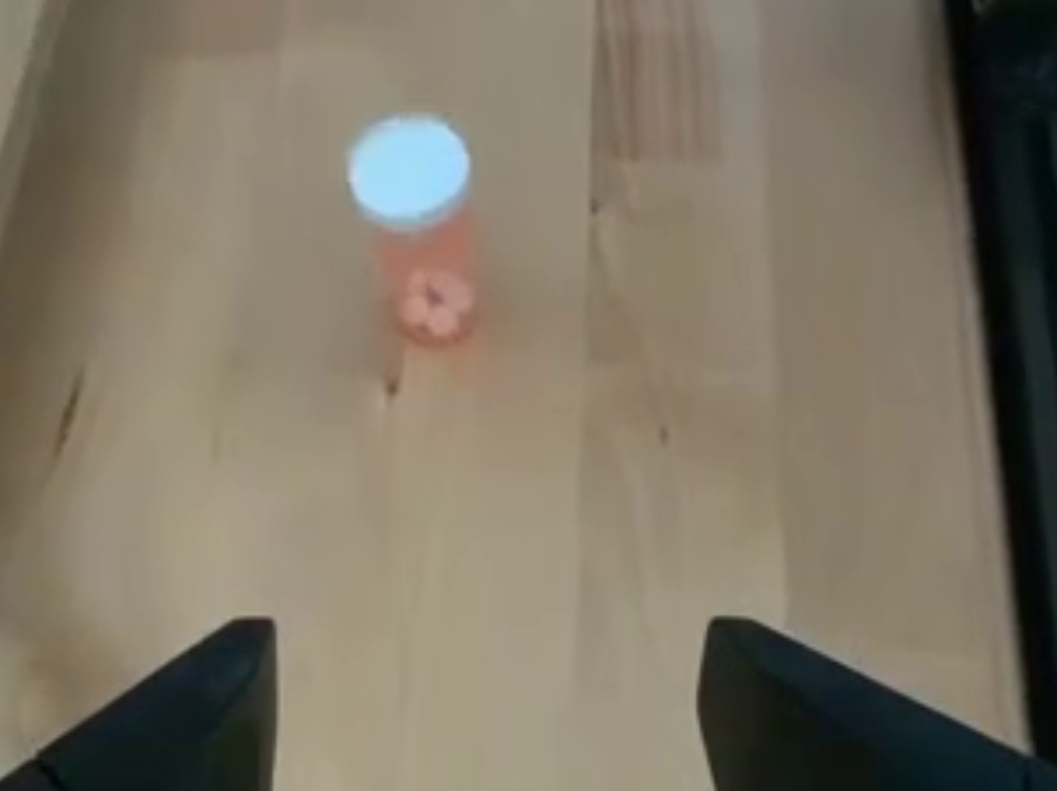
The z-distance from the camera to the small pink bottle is 248 mm.
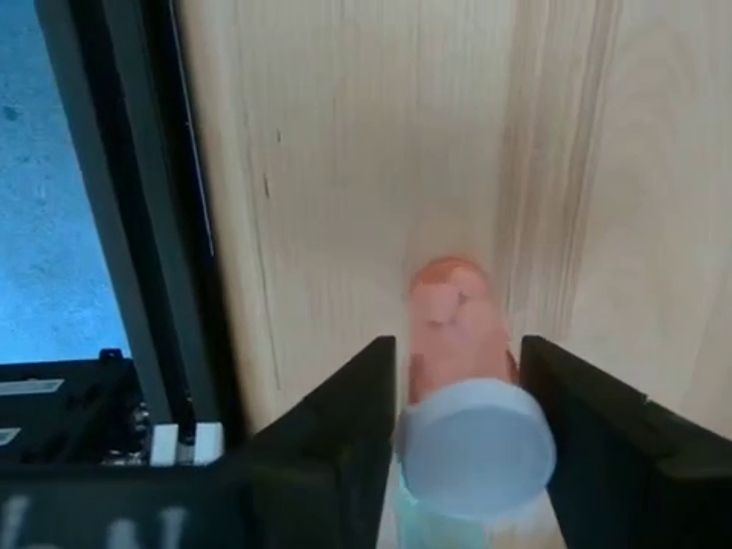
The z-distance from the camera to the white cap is 81 mm.
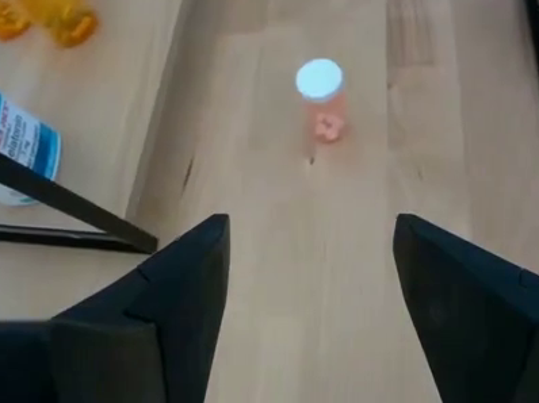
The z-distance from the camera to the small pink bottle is 247 mm.
